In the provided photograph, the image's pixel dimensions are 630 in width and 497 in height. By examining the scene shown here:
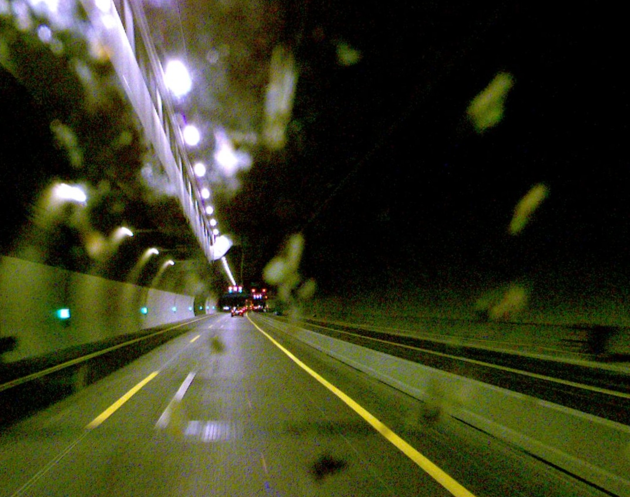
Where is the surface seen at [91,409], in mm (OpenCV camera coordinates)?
(-3458, 2438, 8192)

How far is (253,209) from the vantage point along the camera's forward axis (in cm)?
3916

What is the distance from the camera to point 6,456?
17.7 feet

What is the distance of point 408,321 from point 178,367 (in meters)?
21.8

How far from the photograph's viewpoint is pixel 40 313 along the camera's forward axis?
18105mm

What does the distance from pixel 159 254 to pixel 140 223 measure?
1353 cm

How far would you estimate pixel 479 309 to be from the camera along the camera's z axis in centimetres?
2514

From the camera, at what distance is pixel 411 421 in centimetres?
755

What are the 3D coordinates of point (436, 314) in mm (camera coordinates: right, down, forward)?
(5846, 3348, 29907)

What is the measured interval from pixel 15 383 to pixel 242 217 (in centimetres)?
3117

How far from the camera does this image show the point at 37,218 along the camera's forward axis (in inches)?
613

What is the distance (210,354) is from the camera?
18227 mm

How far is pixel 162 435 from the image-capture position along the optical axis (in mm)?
6493

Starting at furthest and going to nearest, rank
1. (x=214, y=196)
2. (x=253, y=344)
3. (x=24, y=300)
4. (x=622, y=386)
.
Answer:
(x=214, y=196), (x=253, y=344), (x=24, y=300), (x=622, y=386)

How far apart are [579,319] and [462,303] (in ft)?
28.1

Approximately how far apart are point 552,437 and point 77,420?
18.9ft

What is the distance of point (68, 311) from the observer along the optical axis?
838 inches

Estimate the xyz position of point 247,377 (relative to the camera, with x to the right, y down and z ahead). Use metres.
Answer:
(-1.53, 2.80, 12.29)

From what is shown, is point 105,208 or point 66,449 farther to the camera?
point 105,208

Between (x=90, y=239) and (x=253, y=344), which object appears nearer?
(x=90, y=239)

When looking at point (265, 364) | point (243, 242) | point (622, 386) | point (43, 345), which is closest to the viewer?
point (622, 386)

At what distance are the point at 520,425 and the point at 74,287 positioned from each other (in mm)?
19878

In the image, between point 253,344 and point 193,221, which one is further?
point 193,221
